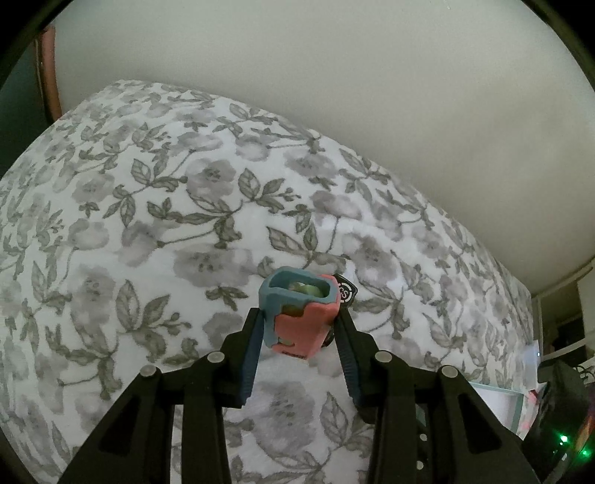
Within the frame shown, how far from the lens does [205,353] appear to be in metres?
0.17

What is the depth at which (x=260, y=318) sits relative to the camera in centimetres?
11.3

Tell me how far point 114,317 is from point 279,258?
16.9cm

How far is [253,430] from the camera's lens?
147mm

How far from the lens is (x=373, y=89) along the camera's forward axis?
0.28m

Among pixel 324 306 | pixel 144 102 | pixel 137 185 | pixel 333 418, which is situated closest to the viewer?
pixel 324 306

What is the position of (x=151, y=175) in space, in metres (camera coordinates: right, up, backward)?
(-0.178, 0.099, -0.228)

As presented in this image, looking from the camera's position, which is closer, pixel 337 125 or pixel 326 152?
pixel 326 152

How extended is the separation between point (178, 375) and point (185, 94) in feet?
1.55

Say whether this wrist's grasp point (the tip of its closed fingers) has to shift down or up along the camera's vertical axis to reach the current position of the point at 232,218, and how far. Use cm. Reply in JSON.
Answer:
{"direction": "up", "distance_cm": 7.4}

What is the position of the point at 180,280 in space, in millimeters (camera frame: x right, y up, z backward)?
(-104, -22, -186)

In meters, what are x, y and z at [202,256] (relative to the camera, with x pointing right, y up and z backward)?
(-0.086, 0.000, -0.197)

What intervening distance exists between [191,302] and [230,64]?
1.387 ft

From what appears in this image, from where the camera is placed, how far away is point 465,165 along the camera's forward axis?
30.3 centimetres

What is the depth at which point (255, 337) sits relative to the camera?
0.324ft

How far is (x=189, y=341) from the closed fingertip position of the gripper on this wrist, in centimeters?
10.3

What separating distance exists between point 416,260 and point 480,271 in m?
0.18

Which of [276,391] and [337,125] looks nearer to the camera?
[276,391]

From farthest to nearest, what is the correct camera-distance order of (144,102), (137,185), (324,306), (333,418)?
(144,102), (137,185), (333,418), (324,306)

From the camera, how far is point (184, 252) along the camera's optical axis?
0.635 feet

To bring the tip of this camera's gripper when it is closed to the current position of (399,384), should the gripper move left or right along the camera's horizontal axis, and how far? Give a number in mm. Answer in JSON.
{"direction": "right", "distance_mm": 32}

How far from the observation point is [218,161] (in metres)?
0.26

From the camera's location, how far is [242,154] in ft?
0.92

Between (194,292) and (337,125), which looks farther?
(337,125)

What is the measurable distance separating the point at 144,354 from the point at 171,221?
0.13 metres

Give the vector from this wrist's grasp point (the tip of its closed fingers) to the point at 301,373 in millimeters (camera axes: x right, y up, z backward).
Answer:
(4, -67, -50)

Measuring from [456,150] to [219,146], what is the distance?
0.38 m
